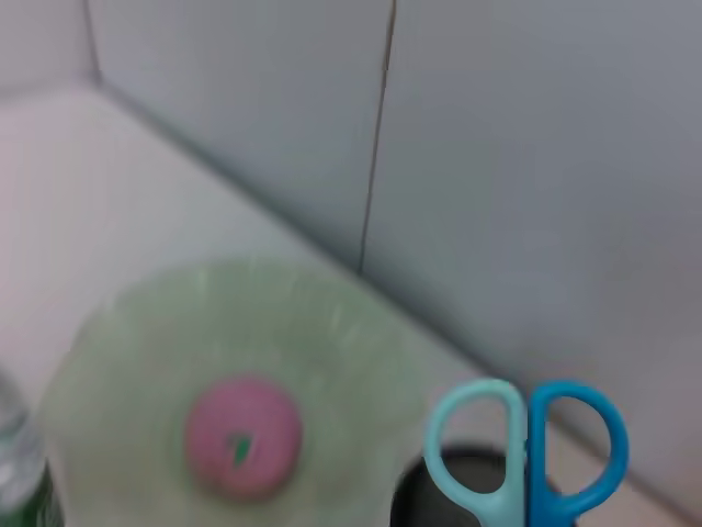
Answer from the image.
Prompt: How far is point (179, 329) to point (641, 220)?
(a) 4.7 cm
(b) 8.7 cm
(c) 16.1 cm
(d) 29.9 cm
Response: (d)

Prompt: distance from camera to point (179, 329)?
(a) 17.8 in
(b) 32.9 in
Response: (a)

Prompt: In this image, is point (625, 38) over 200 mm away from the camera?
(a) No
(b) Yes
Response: (b)

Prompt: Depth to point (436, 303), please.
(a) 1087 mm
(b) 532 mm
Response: (b)

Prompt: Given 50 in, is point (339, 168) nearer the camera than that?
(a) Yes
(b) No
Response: (a)

